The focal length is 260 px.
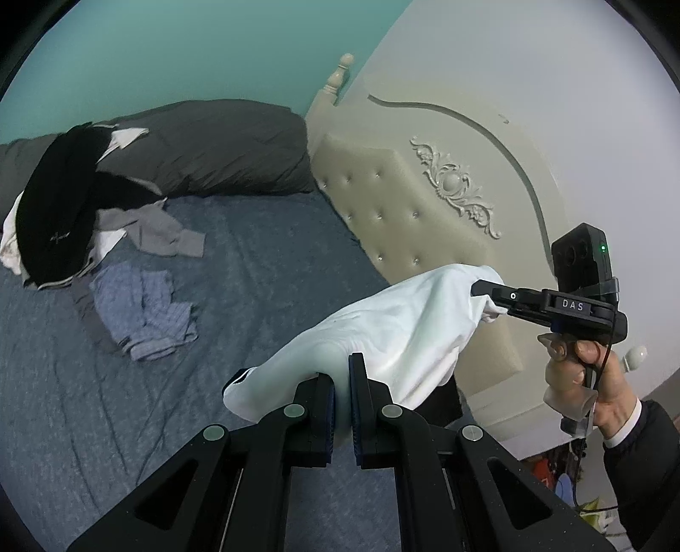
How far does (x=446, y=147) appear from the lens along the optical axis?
62.4cm

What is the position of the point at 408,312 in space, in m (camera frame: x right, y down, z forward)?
(0.043, 0.013, 0.163)

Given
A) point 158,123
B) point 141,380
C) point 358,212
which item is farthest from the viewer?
point 358,212

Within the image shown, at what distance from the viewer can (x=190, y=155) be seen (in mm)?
619

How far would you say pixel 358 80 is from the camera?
778 millimetres

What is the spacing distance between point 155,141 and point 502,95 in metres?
1.002

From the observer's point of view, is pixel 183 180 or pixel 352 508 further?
pixel 183 180

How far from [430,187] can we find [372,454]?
77.8cm

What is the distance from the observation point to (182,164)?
0.615 metres

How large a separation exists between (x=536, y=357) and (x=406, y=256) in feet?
1.659

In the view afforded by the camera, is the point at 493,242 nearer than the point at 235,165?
Yes

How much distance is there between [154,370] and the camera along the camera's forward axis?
429mm

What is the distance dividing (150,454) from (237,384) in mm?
423

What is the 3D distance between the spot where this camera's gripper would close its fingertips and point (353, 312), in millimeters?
33

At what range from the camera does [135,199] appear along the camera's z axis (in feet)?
1.828

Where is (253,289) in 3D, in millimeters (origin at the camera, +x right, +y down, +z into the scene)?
(-223, -5, 654)

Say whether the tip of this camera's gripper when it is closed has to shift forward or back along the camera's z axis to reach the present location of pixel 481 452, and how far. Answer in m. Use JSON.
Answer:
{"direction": "back", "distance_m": 0.076}

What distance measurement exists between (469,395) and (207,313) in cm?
73.1

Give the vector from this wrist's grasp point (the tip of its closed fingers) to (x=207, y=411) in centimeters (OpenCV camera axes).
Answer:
(-26.8, 20.6, 31.1)

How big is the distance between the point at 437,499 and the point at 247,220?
846 millimetres

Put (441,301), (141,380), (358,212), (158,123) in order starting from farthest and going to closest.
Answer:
(358,212)
(158,123)
(141,380)
(441,301)

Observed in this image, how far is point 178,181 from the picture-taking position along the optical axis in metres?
0.634

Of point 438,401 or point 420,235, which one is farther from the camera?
point 420,235

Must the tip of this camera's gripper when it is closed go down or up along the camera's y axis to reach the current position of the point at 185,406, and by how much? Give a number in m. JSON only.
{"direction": "down", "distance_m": 0.195}

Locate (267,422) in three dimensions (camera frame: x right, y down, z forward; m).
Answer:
(-0.023, 0.040, 0.072)

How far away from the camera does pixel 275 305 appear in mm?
659

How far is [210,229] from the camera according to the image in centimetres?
69.4
